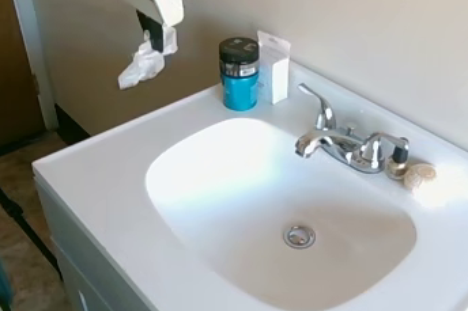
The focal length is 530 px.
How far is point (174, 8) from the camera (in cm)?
89.3
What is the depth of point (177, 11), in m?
0.899
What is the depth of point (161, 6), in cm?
87.5
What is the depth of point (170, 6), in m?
0.886
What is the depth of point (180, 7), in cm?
90.0
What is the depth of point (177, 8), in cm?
89.7
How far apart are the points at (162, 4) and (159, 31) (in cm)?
12.5
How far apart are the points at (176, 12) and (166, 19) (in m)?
0.021
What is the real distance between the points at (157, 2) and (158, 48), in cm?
16.0
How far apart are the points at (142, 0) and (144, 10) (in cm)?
1.8
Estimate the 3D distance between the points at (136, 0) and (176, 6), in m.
0.097
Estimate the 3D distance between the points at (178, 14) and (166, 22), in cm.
2.6
